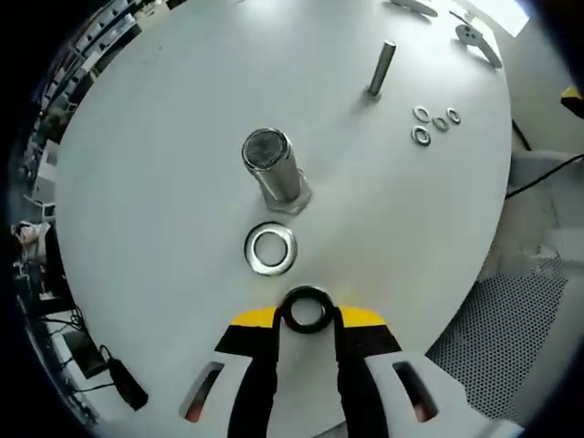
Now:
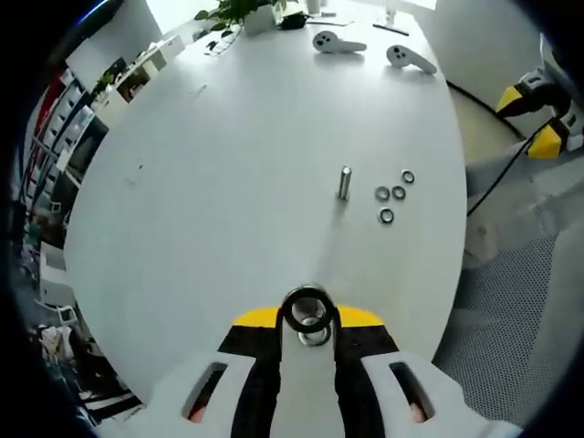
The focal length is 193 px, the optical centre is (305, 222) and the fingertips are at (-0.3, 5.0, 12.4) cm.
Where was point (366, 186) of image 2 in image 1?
[405, 99]
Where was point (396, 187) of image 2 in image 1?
[439, 118]
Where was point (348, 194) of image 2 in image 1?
[381, 90]
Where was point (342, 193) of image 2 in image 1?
[374, 87]
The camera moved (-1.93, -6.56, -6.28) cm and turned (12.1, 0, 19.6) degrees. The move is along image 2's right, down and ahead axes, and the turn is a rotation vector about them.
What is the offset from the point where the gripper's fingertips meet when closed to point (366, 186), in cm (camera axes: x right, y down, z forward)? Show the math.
Same point in image 1: (405, 99)
Lens distortion: too large to triangulate
Estimated depth ≈ 22.4 cm
Right of the camera ≈ 7.4 cm
Down from the camera ≈ -4.4 cm
Offset = (right, down, depth) - fingertips = (7.4, -4.4, 22.4) - (-0.3, 5.0, 12.4) = (7.7, -9.4, 10.0) cm
Would the fingertips close on that exact spot? no
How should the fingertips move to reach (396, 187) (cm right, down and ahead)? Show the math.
Same point in image 1: (439, 118)
Lens distortion: too large to triangulate
Estimated depth ≈ 22.0 cm
Right of the camera ≈ 11.4 cm
Down from the camera ≈ -4.4 cm
Offset = (right, down, depth) - fingertips = (11.4, -4.4, 22.0) - (-0.3, 5.0, 12.4) = (11.7, -9.4, 9.6) cm
Would the fingertips close on that exact spot? no
